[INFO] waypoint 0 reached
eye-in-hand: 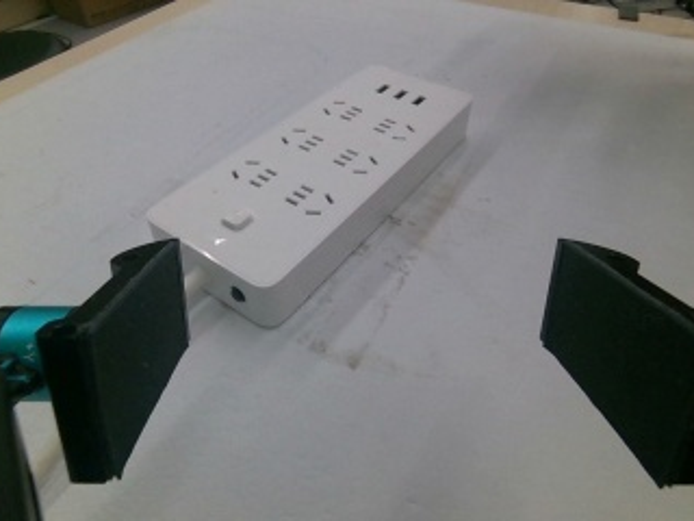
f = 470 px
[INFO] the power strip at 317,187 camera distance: 252 millimetres
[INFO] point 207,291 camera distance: 232 millimetres
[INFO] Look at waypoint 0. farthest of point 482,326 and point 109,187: point 109,187
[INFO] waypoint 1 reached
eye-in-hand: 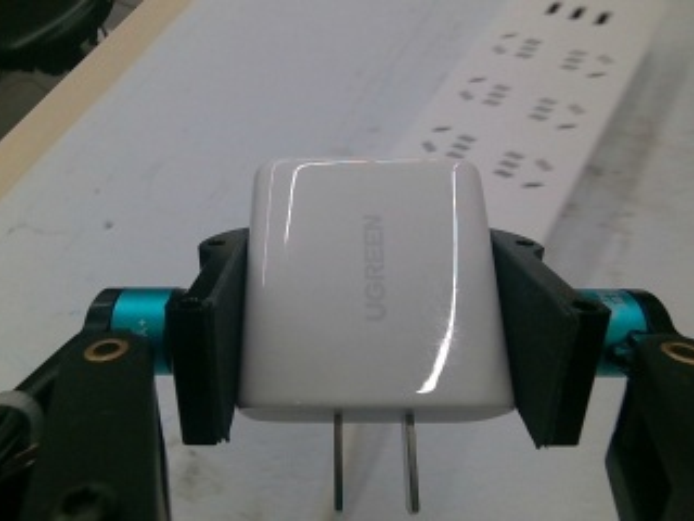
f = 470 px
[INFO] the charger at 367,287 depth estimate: 93 millimetres
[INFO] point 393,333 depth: 91 millimetres
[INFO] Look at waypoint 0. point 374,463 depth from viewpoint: 181 millimetres
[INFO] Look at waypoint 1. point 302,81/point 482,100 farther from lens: point 302,81
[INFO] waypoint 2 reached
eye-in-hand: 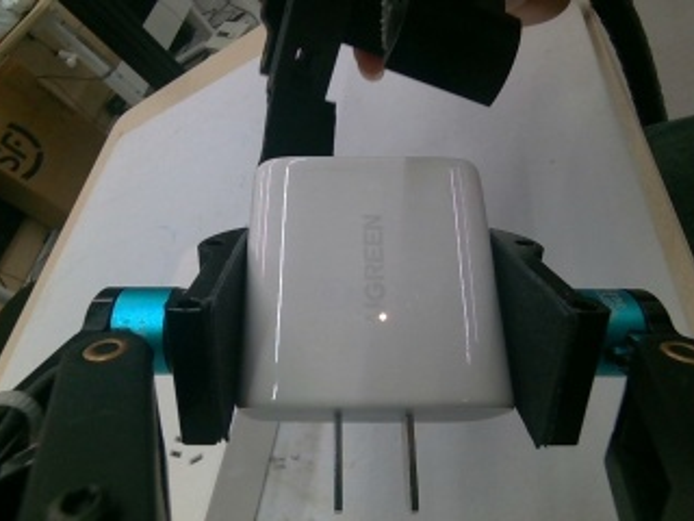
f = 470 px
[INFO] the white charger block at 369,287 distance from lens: 92 millimetres
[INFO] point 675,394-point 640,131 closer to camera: point 675,394
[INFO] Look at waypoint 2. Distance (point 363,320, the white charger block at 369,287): 6 millimetres
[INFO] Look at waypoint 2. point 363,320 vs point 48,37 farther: point 48,37
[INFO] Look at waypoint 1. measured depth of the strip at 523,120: 247 millimetres
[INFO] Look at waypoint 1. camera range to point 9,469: 61 millimetres
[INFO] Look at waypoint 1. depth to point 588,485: 187 millimetres
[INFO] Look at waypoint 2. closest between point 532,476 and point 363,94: point 532,476
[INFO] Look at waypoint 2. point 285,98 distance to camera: 144 millimetres
